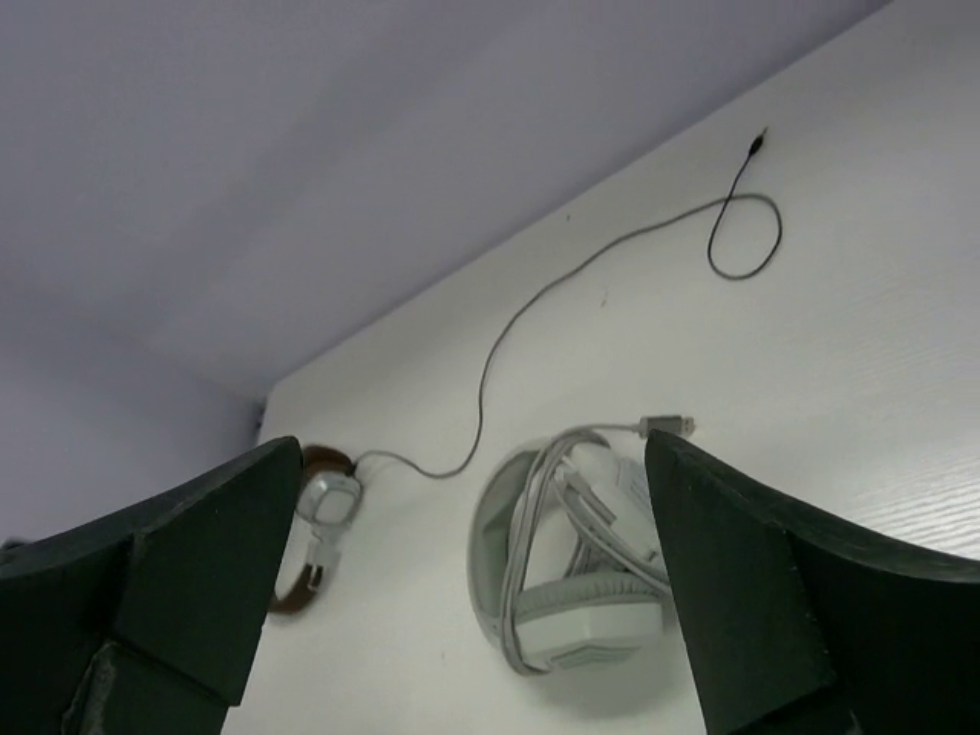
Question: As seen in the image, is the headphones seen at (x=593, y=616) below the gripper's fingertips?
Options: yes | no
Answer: yes

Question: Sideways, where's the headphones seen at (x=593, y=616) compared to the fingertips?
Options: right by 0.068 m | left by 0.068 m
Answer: right by 0.068 m

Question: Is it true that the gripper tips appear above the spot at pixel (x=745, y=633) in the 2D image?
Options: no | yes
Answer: yes

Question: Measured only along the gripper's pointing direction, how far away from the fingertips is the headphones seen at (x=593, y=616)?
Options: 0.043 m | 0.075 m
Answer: 0.043 m

